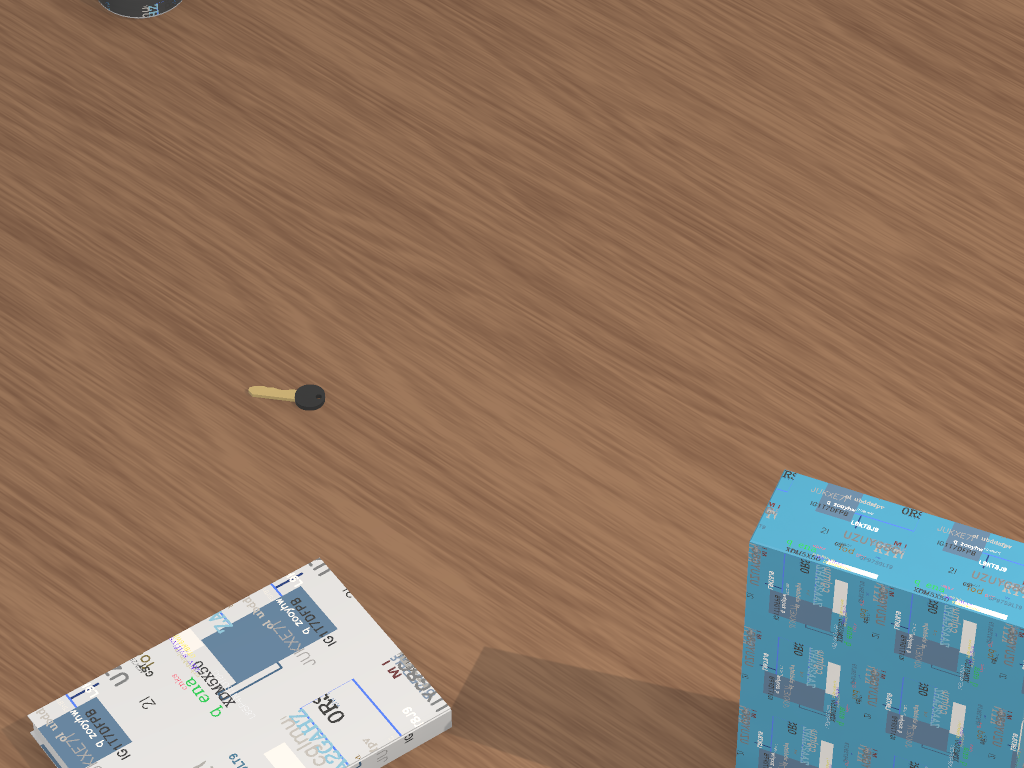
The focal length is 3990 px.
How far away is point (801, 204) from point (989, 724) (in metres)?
0.545

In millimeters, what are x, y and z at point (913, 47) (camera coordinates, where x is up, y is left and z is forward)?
(232, -276, 2749)

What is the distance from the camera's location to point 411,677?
7.768 ft

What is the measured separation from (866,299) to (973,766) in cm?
44.6

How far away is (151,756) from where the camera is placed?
2.330m

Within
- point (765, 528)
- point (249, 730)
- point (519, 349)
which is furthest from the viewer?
point (519, 349)

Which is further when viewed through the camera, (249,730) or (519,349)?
(519,349)

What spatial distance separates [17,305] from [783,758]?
619 millimetres

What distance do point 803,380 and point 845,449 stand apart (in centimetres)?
6.3

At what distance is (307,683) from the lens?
2.365 m

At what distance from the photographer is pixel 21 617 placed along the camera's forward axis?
242.2cm

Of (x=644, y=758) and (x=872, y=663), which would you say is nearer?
(x=872, y=663)

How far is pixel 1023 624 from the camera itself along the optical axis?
213.4 cm

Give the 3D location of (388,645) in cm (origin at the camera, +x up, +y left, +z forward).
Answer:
(-15.6, 7.4, 238.4)

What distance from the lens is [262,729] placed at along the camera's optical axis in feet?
7.687

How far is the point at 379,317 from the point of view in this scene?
8.479 feet

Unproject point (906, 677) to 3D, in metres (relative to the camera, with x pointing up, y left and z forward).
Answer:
(-0.162, -0.218, 2.205)

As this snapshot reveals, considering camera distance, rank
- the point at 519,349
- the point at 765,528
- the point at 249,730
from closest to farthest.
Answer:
the point at 765,528 → the point at 249,730 → the point at 519,349

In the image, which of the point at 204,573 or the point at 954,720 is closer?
the point at 954,720

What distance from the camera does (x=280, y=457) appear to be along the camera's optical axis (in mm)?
2506

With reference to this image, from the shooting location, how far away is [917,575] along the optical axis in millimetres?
2157

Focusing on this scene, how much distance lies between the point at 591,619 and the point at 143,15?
1.997 ft

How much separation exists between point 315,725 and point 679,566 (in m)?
0.256
